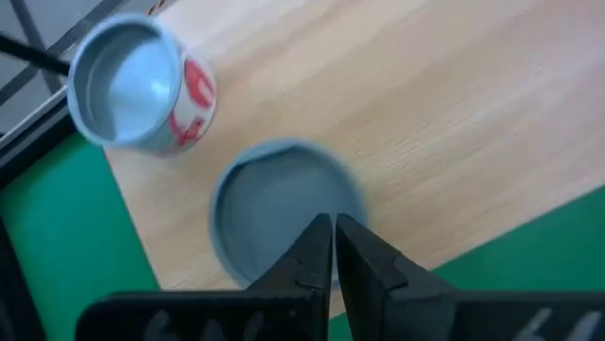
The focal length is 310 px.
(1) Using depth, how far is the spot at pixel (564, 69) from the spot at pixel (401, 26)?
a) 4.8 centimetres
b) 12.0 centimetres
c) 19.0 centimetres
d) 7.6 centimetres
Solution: d)
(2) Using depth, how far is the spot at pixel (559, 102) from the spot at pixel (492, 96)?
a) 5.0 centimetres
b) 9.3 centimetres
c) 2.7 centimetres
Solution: c)
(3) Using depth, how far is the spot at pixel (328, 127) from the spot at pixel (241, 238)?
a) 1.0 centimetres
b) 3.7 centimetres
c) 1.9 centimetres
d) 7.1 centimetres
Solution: d)
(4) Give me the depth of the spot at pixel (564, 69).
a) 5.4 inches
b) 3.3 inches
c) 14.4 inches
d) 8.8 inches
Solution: a)
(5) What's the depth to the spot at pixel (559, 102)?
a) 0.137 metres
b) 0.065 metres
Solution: a)
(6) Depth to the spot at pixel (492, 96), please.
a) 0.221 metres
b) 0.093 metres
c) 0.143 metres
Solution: c)
